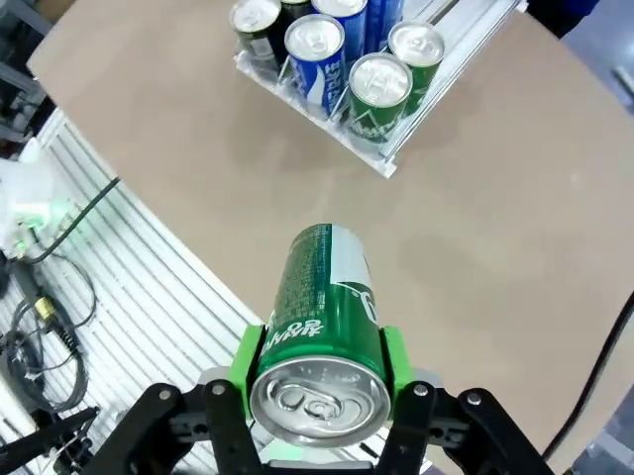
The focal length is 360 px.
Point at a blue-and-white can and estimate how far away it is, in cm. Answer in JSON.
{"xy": [313, 40], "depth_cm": 27.5}
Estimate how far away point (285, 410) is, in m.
0.117
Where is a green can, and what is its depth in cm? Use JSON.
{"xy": [320, 395], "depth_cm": 11.4}
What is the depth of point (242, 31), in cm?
30.0
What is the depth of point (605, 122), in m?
0.381
